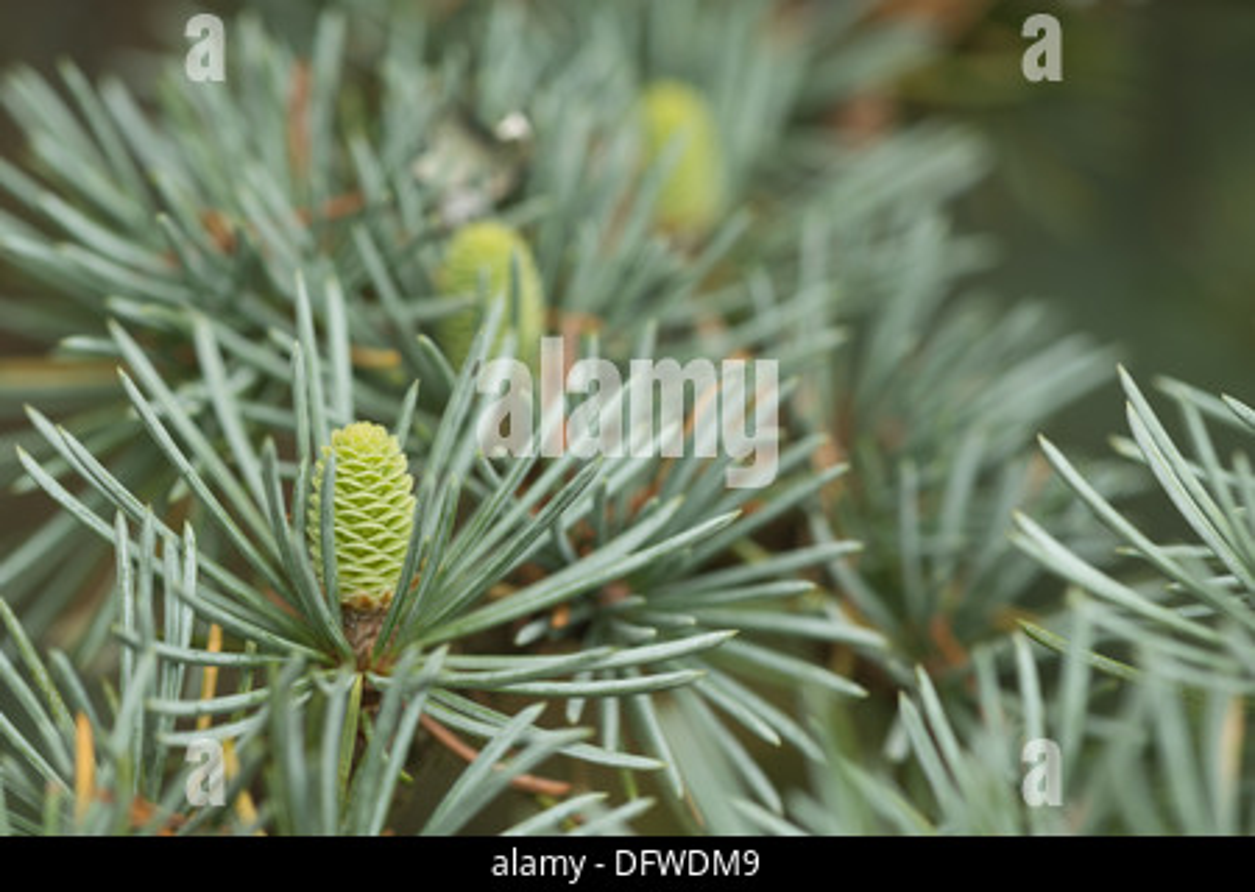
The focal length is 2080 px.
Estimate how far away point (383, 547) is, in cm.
16.6
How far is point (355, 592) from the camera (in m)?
0.166
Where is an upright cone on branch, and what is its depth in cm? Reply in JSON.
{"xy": [363, 514], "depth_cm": 16.4}
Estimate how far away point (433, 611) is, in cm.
16.5
